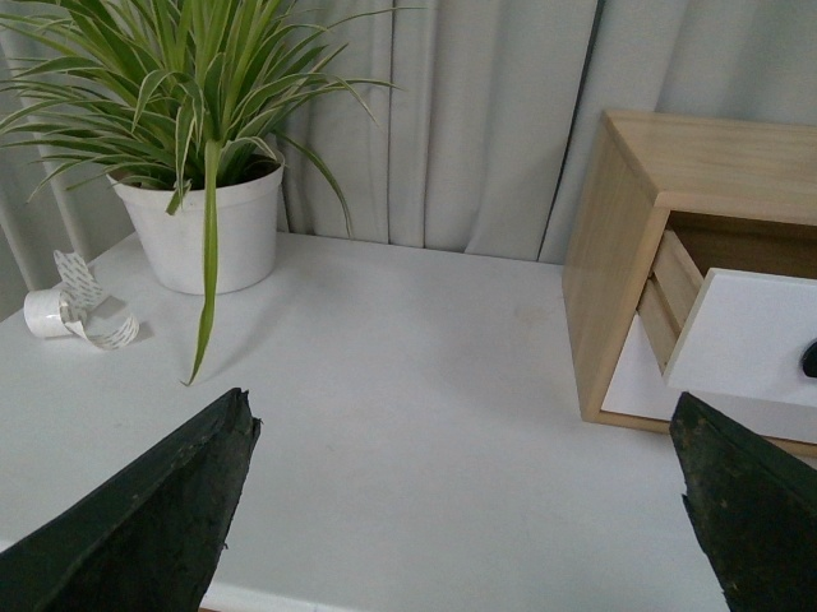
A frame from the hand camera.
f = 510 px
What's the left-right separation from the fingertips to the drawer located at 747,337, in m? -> Right 0.175 meters.
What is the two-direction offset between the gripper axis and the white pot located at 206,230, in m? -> Left 0.180 meters, down 0.086 meters.
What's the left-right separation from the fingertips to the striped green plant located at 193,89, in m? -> Left 0.165 meters.
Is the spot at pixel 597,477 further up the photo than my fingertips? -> No.
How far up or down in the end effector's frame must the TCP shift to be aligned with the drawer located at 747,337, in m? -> Down 0.082 meters.
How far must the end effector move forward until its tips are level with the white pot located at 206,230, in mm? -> 327 millimeters.
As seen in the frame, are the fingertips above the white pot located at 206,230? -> No.
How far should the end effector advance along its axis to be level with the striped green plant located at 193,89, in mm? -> 320 millimeters.
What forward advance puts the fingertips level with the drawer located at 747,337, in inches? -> 6.0 inches.
